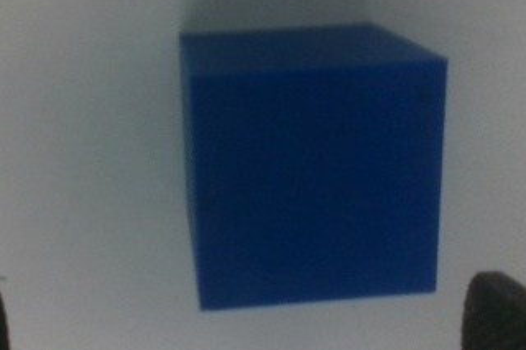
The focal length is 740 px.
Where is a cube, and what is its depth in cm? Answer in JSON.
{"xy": [314, 101], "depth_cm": 14.3}
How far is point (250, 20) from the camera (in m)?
0.186
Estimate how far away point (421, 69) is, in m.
0.146
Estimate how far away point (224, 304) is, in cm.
15.8
